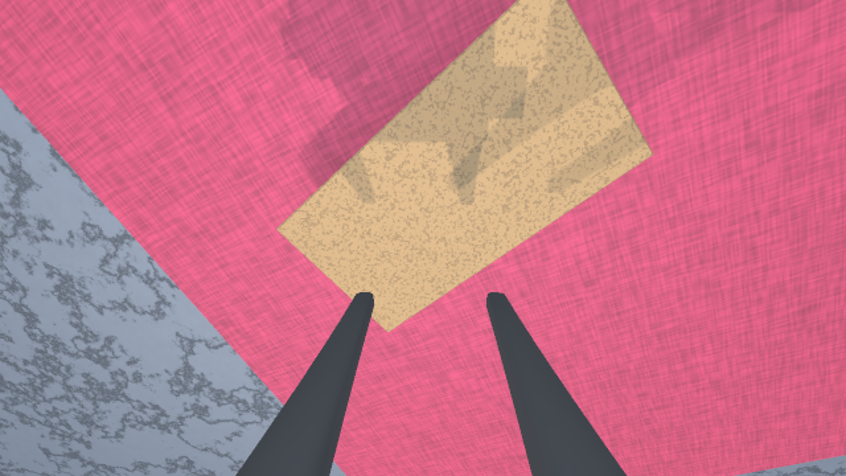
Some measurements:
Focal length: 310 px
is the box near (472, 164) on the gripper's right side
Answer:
Yes.
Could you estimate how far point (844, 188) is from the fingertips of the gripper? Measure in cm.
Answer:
I'd put it at 29.1 cm.
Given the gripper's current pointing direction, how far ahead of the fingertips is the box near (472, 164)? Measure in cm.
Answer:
Something like 5.1 cm.
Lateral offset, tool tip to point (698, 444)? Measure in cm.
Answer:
Roughly 26.6 cm to the right.
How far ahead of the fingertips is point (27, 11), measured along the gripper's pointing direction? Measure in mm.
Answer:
127 mm or so.
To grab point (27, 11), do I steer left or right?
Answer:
For point (27, 11), it's left.
